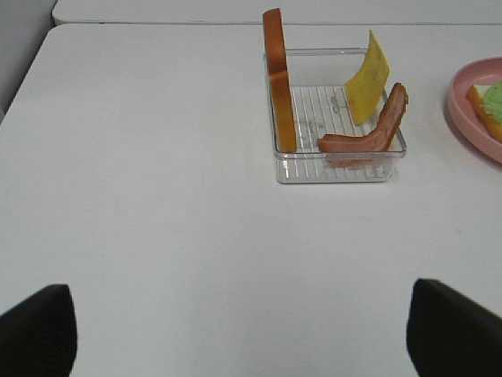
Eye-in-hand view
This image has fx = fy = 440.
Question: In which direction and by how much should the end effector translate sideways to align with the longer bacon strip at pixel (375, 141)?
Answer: 6.1 inches to the right

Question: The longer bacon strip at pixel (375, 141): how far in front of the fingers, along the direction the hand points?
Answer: 15.0 inches

